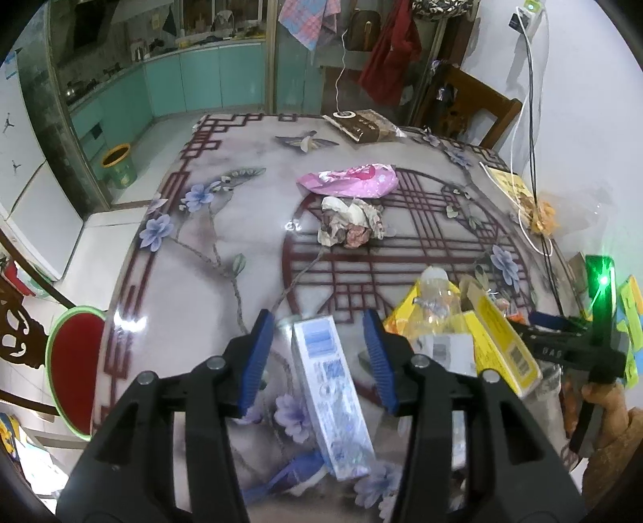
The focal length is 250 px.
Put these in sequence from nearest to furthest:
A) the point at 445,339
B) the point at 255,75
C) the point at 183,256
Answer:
the point at 445,339 < the point at 183,256 < the point at 255,75

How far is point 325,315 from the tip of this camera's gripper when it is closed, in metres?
0.145

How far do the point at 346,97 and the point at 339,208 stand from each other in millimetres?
887

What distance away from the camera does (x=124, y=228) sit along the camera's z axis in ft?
3.878

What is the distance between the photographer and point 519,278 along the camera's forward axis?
0.332 metres

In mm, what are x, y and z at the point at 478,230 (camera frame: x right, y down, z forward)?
(289, -40, 385)

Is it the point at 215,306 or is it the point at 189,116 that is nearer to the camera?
the point at 215,306

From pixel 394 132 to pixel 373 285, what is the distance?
0.391m

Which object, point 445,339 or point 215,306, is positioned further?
point 215,306

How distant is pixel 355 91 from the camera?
0.902 metres

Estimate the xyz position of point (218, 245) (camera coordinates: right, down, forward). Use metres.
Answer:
(-0.134, -0.009, 0.309)

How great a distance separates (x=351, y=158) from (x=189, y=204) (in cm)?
30.6

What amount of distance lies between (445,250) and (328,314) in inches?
8.32

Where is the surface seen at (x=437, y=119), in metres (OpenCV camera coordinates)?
(0.478, -0.542, 0.822)

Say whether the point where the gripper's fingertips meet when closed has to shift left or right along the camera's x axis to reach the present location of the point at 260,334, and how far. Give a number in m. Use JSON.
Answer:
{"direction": "left", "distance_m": 0.026}

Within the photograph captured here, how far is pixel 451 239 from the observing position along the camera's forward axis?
362 millimetres

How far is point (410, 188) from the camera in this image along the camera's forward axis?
1.385 feet

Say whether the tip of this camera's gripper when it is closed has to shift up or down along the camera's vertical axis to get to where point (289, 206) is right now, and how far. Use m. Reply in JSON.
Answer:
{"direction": "up", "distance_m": 0.103}

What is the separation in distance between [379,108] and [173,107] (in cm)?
224.1

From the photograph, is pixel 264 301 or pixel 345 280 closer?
pixel 264 301

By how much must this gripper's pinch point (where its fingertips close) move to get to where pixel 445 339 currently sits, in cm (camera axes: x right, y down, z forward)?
(9.9, 3.4, 3.8)

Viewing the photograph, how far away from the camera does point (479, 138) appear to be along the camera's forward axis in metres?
0.659

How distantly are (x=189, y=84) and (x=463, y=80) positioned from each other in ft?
7.829

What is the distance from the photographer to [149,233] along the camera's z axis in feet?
1.002

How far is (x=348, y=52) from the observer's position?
0.739m

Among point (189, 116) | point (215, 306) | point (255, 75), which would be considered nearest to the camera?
point (215, 306)

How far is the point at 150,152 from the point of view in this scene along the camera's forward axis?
164.0 centimetres
